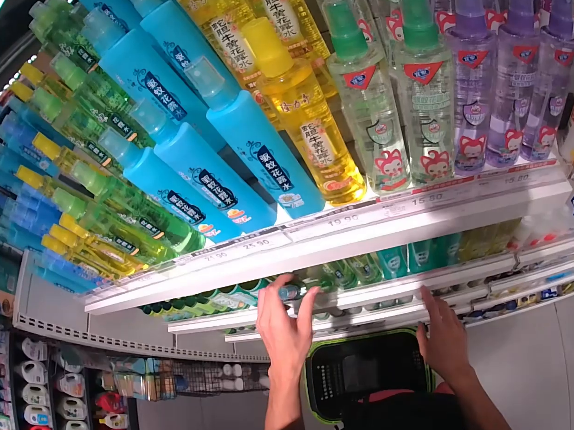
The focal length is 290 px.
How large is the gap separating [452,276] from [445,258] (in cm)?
4.8

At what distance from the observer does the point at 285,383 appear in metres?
0.38

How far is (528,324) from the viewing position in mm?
998

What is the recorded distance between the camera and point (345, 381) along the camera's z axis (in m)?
1.29

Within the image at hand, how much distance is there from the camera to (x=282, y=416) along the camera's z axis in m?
0.36

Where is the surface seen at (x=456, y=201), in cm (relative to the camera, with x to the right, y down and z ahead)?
(17.3, -1.9, 25.8)

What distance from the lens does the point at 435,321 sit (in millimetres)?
431

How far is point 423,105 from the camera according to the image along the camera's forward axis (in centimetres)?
18.5

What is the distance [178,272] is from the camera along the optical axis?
384 millimetres

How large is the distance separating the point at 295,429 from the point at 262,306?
0.21 metres

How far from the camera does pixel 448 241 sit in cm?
39.1

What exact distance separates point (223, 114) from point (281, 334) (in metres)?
0.30

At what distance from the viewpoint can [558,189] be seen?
21.2 centimetres

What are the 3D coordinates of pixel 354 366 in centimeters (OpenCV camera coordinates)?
(35.3, 81.8, 134.3)

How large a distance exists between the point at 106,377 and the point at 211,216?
3.404 ft

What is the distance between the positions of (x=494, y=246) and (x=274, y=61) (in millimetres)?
460

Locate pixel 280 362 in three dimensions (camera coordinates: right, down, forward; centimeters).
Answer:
(-1.5, 21.7, 38.3)

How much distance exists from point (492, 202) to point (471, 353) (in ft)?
4.31
